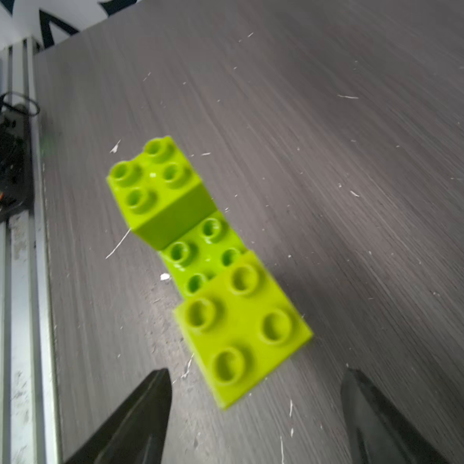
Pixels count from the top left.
Query: With image rows numbered from the top starting at zero, is the row number of the lime-green brick at [208, 248] larger than that of the clamped lime brick at [242, 326]?
A: no B: yes
Result: A
Query: Viewing this photo on a small screen that starts at the top and scrolls down, which of the lime-green brick at [208, 248] or the clamped lime brick at [242, 326] comes into view last?
A: the clamped lime brick B: the lime-green brick
Result: A
